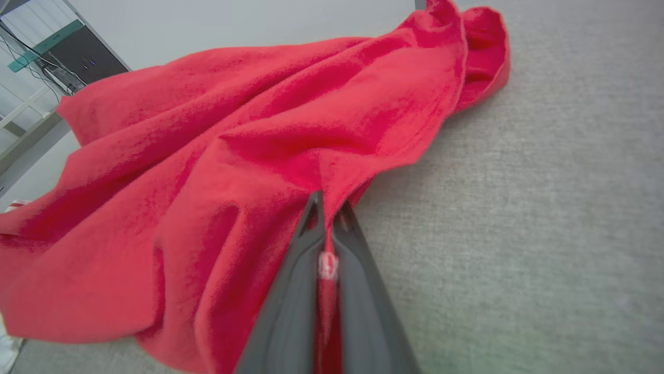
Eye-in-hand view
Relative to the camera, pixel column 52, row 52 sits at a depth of 138.0cm.
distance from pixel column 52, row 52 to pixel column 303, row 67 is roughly 214.6cm
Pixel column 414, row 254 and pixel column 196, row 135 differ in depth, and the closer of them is pixel column 414, row 254.
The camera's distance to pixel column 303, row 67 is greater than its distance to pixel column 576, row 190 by 6.1cm.
